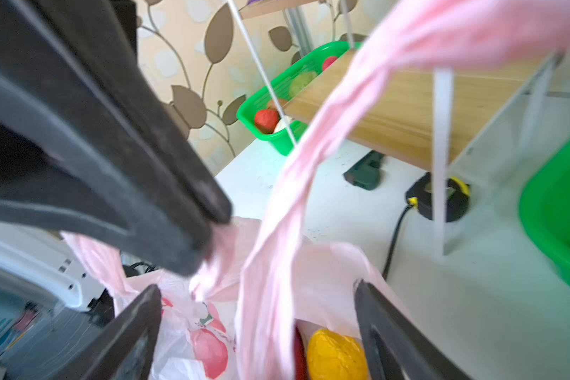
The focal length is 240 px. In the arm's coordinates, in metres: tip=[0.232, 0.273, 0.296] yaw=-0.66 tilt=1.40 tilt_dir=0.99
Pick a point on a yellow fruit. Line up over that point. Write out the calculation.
Yellow fruit: pixel (336, 358)
Spot straight below the gripper: (256, 297)
Error right in the image ≈ -0.015 m, after correcting for the viewing angle (in raw pixels, the point is right of the landing spot)
Error up in the image ≈ 0.036 m, after correcting for the viewing angle (in raw pixels, the point is below the landing spot)
Image right, in the arm's axes = (cos(yaw), sin(yaw)) = (cos(-0.66), sin(-0.66)) = (0.790, -0.613)
Image up, in the arm's axes = (-sin(yaw), cos(yaw)) = (0.613, 0.790)
Move = error right · image right + error up · image up = -0.015 · (0.790, -0.613) + 0.036 · (0.613, 0.790) = (0.010, 0.038) m
New position = tip + move = (0.232, 0.273) + (0.010, 0.038) = (0.242, 0.311) m
Distance to move = √(0.010² + 0.038²) = 0.039 m
Already lined up (within 0.02 m)? 0.039 ≥ 0.02, so no
